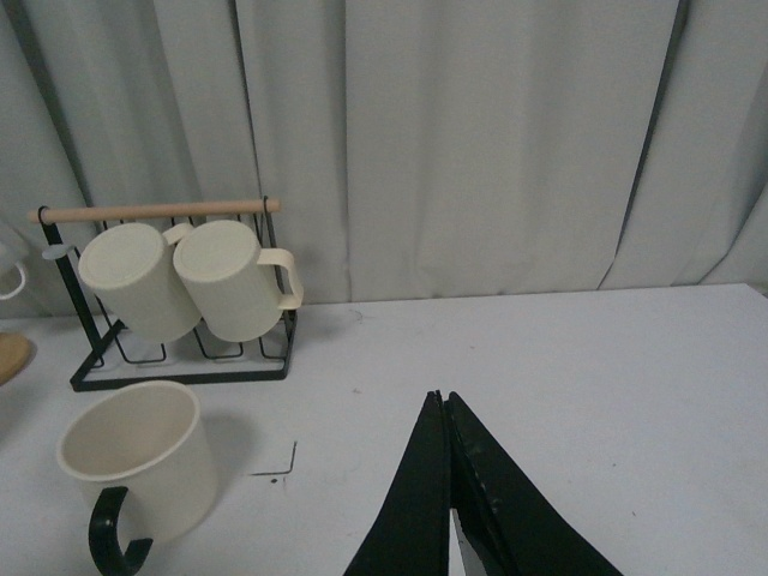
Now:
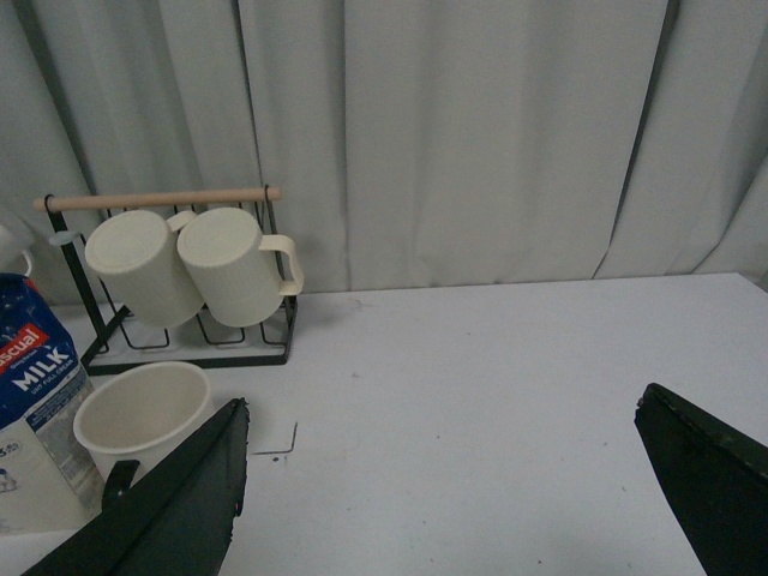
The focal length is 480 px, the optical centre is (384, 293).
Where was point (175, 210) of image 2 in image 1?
[172, 222]
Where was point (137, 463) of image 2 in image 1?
[125, 490]
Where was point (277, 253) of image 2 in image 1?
[276, 267]
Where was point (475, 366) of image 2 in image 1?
[479, 382]
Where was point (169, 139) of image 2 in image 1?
[166, 150]
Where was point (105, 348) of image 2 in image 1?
[100, 362]
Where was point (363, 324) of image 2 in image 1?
[364, 337]
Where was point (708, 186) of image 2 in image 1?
[717, 196]
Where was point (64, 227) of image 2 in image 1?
[58, 240]
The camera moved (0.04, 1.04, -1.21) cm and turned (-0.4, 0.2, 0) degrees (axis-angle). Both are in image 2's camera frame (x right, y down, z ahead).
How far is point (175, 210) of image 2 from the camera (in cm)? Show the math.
In image 1: (172, 222)
Lens distortion: small
Corrected for the turn = (172, 222) rotated by (0.4, -0.2, 0) degrees = (170, 218)
Parallax in y = 218 - 210 = 8 px, too small to triangulate
Depth ≈ 49.4 cm
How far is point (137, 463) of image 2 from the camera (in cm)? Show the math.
In image 1: (125, 490)
Lens distortion: small
Corrected for the turn = (125, 490) rotated by (0.4, -0.2, 0) degrees = (124, 486)
Parallax in y = 486 - 463 = 23 px
Pixels from centre = 486 - 293 = 193 px
Depth = (focal length * move down - pixels from centre * move ahead) / parallax = (480 * 1.04 - 193 * (-1.21)) / 23 = (499.2 - (-233.53)) / 23 = 732.73 / 23 = 31.9 cm
